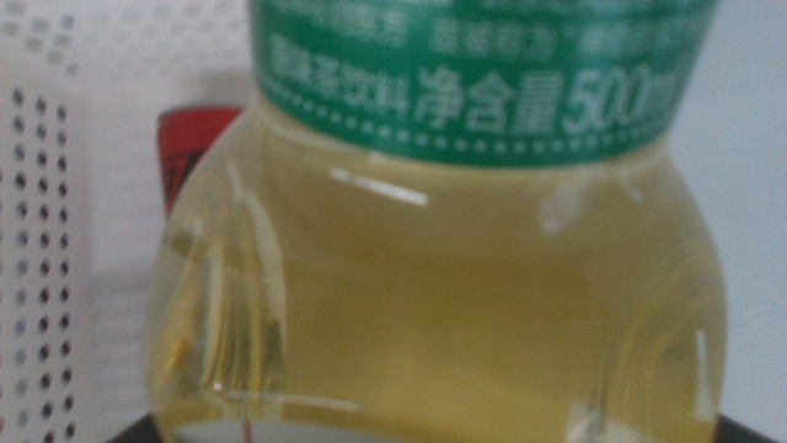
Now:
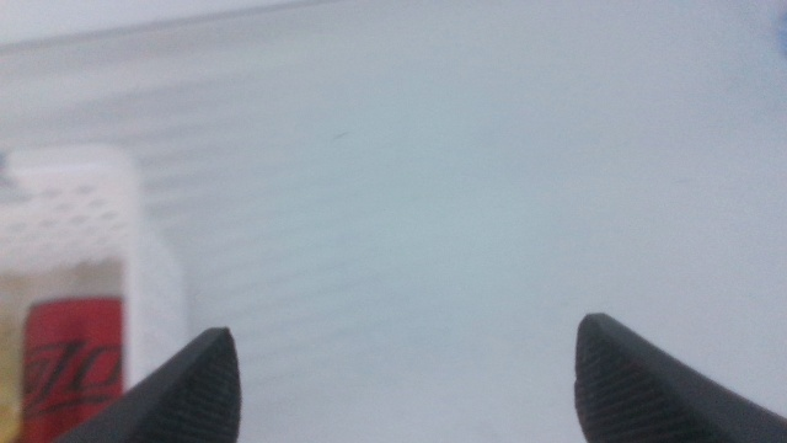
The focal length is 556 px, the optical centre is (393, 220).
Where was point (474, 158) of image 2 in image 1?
out of view
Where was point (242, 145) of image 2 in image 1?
out of view
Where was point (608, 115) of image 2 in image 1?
out of view
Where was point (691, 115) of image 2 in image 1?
out of view
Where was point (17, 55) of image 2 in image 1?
out of view
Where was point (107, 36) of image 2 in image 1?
out of view
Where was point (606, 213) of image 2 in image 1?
out of view
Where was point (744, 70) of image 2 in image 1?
out of view
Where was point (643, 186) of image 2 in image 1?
out of view
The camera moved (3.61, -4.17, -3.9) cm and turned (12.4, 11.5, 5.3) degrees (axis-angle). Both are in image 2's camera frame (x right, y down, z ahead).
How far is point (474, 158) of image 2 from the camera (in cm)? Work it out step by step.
In image 1: out of view, so can't triangulate
Depth by eye ≈ 44.2 cm
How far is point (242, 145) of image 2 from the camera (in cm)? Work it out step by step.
In image 1: out of view, so can't triangulate
Depth by eye ≈ 43.2 cm
